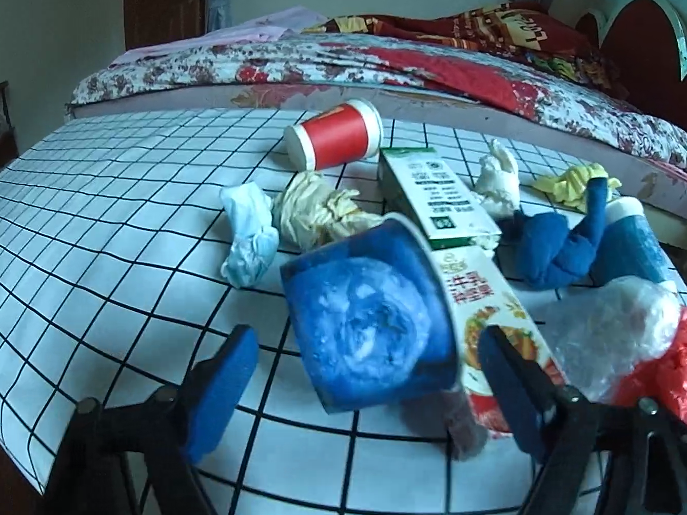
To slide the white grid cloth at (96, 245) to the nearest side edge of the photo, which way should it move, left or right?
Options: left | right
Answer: left
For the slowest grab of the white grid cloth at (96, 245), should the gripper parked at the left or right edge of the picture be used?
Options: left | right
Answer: right
